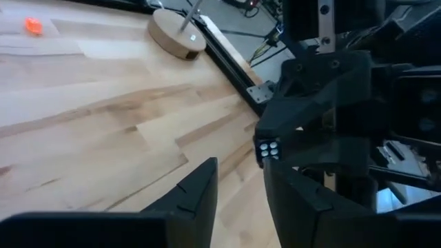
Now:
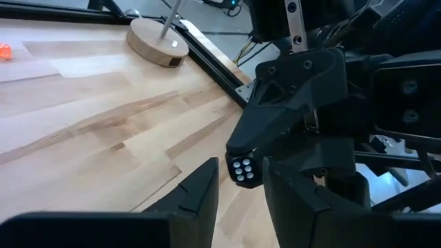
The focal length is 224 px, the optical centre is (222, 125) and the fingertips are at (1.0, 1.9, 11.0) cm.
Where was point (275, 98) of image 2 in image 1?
[298, 94]
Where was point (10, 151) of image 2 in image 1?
[34, 120]
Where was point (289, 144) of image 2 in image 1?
[306, 138]
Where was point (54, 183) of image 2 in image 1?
[70, 156]
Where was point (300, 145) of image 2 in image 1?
[318, 140]
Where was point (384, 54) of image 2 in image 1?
[407, 64]
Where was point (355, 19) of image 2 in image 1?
[378, 31]
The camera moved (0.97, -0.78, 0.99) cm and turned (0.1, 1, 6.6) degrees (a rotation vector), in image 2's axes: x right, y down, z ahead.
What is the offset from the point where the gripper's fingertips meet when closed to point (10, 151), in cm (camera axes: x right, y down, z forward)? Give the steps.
In image 1: (34, 120)
Lens distortion: small
Without the rotation = (34, 120) rotated by (-0.1, -1, -6.6) degrees = (28, 143)
Parallax in x = 28 − 10 = 18 px
Pixels from centre = 28 − 222 = -194 px
Depth = (focal length × move right − pixels from centre × move ahead) ÷ parallax = (224 × 0.97 − (-194) × 0.99) ÷ 18 = (217.28 − (-192.06)) ÷ 18 = 409.34 ÷ 18 = 22.7 cm
Right of the camera ≈ -21.8 cm
Down from the camera ≈ 2.6 cm
From the fingertips = (right, down, depth) − fingertips = (-21.8, 2.6, 22.7) − (1.0, 1.9, 11.0) = (-22.8, 0.7, 11.7) cm
Would closing now pinch that exact spot? no
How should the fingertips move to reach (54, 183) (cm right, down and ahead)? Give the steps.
In image 1: (70, 156)
Lens distortion: small
Without the rotation = (70, 156) rotated by (-0.1, -1, -6.6) degrees = (69, 174)
Parallax in x = 69 − 54 = 15 px
Pixels from centre = 69 − 222 = -153 px
Depth = (focal length × move right − pixels from centre × move ahead) ÷ parallax = (224 × 0.97 − (-153) × 0.99) ÷ 15 = (217.28 − (-151.47)) ÷ 15 = 368.75 ÷ 15 = 24.6 cm
Right of the camera ≈ -18.8 cm
Down from the camera ≈ 6.4 cm
From the fingertips = (right, down, depth) − fingertips = (-18.8, 6.4, 24.6) − (1.0, 1.9, 11.0) = (-19.8, 4.5, 13.6) cm
Would closing now pinch that exact spot? no
